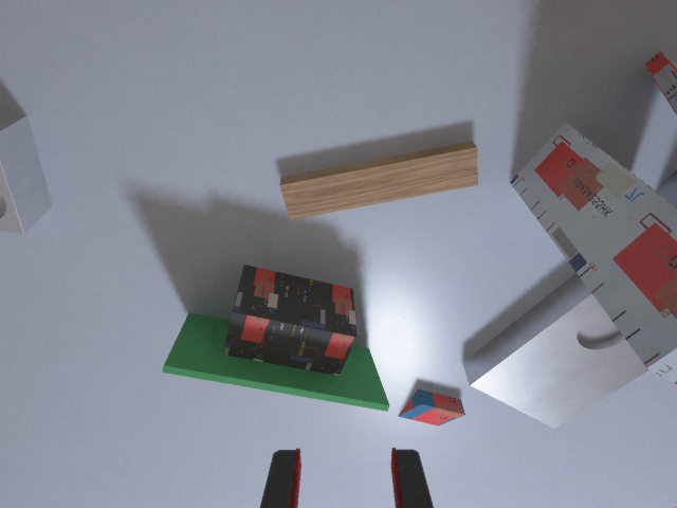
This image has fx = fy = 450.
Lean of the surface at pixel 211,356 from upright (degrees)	19
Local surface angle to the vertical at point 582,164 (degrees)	0
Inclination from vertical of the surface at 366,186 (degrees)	90
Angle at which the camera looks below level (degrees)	55
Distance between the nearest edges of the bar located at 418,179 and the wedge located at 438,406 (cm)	23.4
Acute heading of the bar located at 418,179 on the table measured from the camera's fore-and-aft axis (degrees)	81
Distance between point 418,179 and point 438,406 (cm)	25.8
